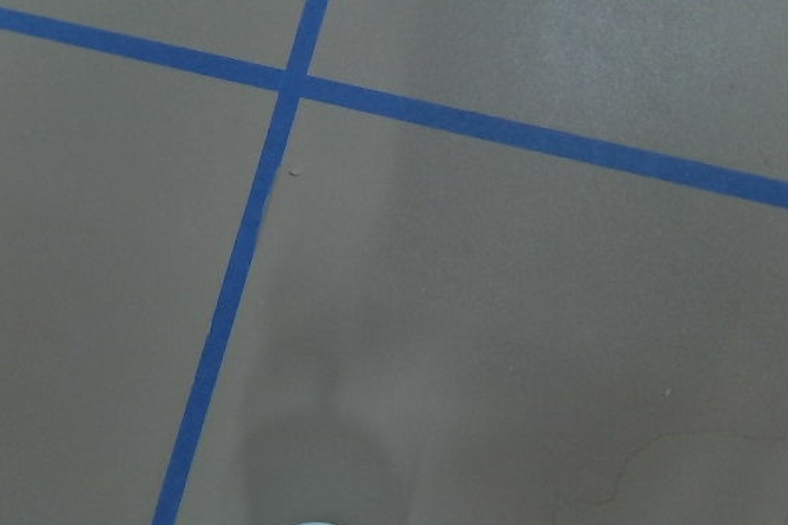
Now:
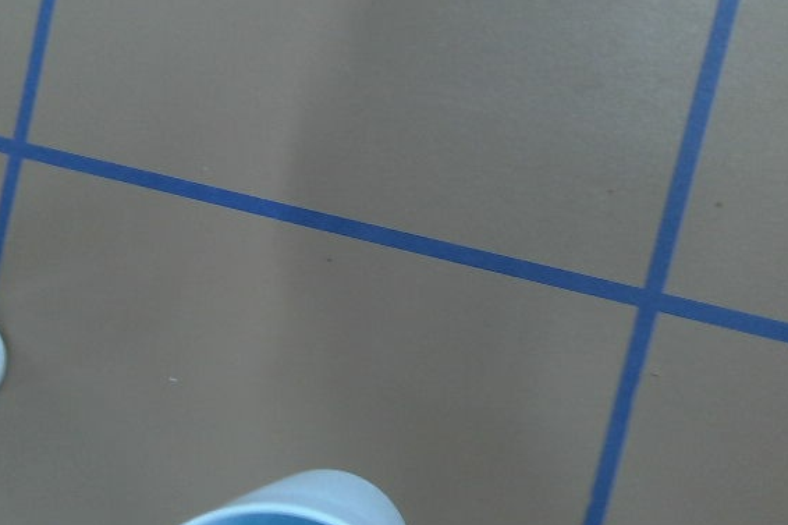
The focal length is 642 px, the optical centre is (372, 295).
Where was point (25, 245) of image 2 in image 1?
out of view
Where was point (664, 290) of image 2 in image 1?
[308, 70]
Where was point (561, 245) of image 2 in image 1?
[196, 20]
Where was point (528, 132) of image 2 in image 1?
out of view
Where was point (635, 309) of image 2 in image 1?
[274, 94]
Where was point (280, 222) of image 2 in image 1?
out of view
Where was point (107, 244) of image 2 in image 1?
out of view
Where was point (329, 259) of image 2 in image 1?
out of view
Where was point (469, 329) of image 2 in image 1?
[89, 123]
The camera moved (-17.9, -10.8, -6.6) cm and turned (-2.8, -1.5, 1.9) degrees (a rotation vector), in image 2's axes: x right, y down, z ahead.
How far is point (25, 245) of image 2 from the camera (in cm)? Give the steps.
Match in image 1: out of view, so can't triangulate
Depth ≈ 41.1 cm
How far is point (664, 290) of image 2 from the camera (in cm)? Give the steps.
Match in image 1: (308, 70)
Lens distortion: small
With the camera's turn undone = (308, 70) rotated by (2.8, 1.5, -1.9) degrees = (316, 37)
Shift in x = 316 - 664 = -348 px
Pixels from centre = 316 - 372 = -56 px
Depth = (focal length · move right - pixels from centre · move ahead) / shift = (642 · (-17.9) - (-56) · (-6.6)) / (-348) = (-11491.8 - 369.6) / (-348) = -11861.4 / (-348) = 34.1 cm
